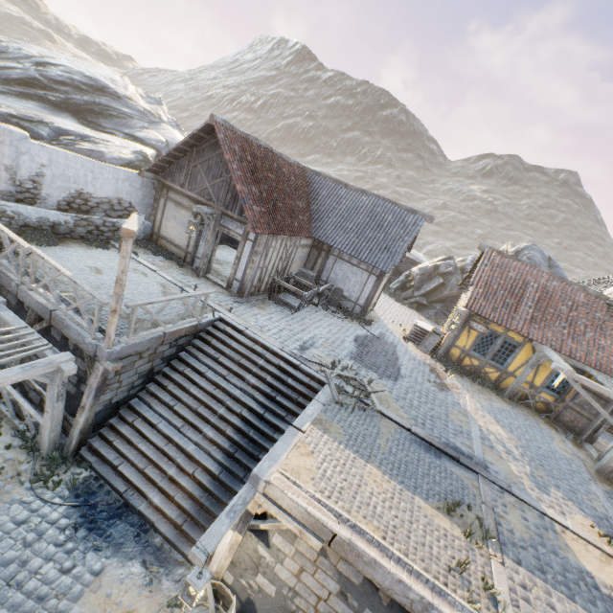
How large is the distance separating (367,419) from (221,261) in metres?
11.1

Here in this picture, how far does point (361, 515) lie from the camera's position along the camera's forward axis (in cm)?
590

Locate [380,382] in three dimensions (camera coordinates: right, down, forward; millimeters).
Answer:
(2643, 2711, 10914)

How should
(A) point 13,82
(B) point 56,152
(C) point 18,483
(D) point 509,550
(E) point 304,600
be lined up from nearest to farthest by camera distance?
(E) point 304,600, (D) point 509,550, (C) point 18,483, (B) point 56,152, (A) point 13,82

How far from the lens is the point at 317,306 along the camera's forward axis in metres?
15.5

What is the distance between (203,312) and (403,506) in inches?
293

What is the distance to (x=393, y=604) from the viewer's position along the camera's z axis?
17.5 ft

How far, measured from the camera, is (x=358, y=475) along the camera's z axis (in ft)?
22.2

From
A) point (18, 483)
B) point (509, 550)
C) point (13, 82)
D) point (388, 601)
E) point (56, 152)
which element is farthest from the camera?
point (13, 82)

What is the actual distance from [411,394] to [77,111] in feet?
87.9

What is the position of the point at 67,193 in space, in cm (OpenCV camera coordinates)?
(-889, -419, 1140)

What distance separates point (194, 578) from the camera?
4762 mm

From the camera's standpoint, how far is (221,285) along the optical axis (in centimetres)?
1301

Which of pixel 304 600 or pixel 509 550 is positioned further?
pixel 509 550

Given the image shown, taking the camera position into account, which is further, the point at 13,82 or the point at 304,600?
the point at 13,82

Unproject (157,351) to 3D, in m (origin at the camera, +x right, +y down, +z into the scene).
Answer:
(-4.30, 1.29, 8.85)

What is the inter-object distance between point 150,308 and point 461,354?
540 inches

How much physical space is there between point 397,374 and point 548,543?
19.7ft

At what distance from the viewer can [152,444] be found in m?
8.30

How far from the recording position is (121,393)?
330 inches

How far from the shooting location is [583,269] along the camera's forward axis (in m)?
73.1

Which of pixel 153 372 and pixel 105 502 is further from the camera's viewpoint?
pixel 153 372

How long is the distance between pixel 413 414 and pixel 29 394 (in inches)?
442
